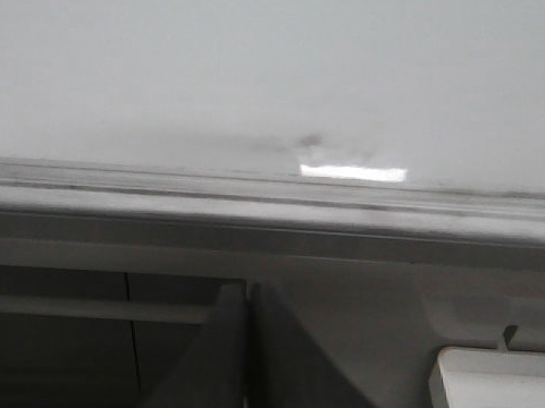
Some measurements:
In this picture, how far from the camera is the spot at pixel (235, 205)?
[A] 215 mm
[B] 132 mm
[C] 349 mm
[D] 569 mm
[A] 215 mm
When you look at this photo, can you tell me which of the two, the rail at (227, 196) or the spot at pixel (489, 348), is positioned farther away from the camera that took it?
[A] the rail at (227, 196)
[B] the spot at pixel (489, 348)
[B] the spot at pixel (489, 348)
Estimate depth: the spot at pixel (377, 81).
[A] 98 mm
[B] 225 mm
[C] 148 mm
[B] 225 mm
